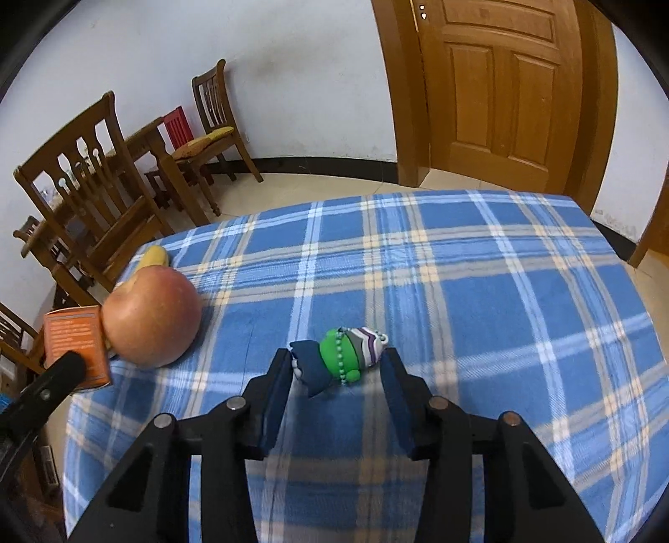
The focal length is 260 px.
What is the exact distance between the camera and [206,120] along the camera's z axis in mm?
1300

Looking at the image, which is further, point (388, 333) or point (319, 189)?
point (319, 189)

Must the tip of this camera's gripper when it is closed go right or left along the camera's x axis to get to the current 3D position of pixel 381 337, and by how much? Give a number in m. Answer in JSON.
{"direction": "right", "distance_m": 0.022}

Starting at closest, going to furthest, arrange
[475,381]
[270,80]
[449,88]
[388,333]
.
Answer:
[475,381], [388,333], [449,88], [270,80]

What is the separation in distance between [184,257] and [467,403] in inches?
10.73

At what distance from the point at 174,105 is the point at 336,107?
1.416 metres

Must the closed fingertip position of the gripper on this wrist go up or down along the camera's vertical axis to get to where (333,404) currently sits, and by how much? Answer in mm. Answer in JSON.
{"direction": "down", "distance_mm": 22}

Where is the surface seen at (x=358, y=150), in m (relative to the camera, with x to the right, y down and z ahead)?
(0.122, -0.723, 1.178)

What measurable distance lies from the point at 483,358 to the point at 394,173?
1256 mm

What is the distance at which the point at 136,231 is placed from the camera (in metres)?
0.713

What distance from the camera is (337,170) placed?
134.9 centimetres

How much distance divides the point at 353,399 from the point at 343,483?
0.045 meters

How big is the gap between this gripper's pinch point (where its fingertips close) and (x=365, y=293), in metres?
0.051

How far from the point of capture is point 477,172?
1.098m

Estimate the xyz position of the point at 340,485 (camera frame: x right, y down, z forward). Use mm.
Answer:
(3, 92, 96)

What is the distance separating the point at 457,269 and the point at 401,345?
0.068 meters

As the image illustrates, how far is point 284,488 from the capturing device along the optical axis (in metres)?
0.097

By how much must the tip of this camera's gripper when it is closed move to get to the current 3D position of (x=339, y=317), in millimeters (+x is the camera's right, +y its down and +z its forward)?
(1, -20, 26)

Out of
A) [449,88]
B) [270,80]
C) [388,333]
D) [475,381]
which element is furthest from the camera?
[270,80]

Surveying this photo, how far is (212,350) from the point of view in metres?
0.157

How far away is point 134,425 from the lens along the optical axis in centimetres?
12.5

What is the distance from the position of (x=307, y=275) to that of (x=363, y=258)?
0.135ft

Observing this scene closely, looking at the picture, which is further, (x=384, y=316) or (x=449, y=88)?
(x=449, y=88)

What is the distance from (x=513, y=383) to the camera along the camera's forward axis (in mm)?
106

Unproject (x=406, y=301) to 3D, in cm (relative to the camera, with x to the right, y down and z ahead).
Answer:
(4.3, 0.7, 15.2)

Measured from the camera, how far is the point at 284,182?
149.6 cm

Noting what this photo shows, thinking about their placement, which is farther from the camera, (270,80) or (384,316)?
(270,80)
